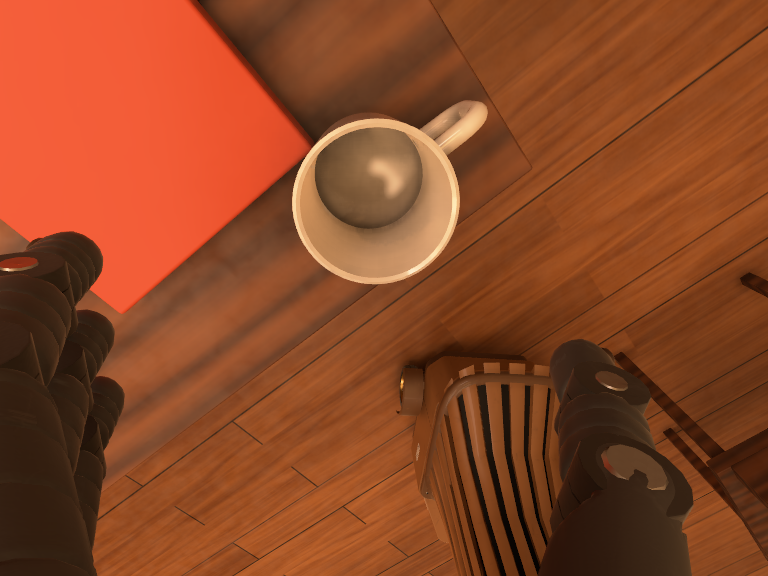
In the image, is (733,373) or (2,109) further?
(733,373)

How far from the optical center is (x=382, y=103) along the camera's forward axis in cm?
29.9

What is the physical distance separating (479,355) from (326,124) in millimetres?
1016

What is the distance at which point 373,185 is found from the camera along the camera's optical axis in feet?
1.039

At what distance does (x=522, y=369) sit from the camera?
101.5cm

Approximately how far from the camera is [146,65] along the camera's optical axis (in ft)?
0.836

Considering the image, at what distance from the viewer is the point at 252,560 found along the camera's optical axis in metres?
1.608

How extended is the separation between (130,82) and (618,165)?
3.690 feet

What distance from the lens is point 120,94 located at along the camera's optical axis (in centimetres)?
26.0

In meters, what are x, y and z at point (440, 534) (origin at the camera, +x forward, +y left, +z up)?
(1.253, -0.163, -0.712)

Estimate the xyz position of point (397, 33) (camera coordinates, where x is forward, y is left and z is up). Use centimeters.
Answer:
(28.2, -0.9, 16.6)

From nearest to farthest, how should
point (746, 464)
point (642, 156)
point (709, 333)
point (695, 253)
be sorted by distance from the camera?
point (746, 464)
point (642, 156)
point (695, 253)
point (709, 333)

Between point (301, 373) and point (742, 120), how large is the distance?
131.9 centimetres

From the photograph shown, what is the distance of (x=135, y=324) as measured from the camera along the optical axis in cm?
35.5

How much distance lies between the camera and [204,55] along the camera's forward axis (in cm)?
25.5

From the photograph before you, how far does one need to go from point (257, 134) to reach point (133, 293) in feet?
0.486

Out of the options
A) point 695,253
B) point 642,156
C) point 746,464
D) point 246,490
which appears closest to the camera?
point 746,464

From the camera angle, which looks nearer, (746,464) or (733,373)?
(746,464)

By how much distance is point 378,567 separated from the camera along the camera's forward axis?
168.3 centimetres

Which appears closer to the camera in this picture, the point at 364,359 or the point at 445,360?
the point at 445,360

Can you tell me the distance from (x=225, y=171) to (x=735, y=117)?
1.281m

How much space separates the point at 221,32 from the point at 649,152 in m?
1.128

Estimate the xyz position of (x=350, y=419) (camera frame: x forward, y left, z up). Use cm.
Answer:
(136.2, 10.5, -41.3)
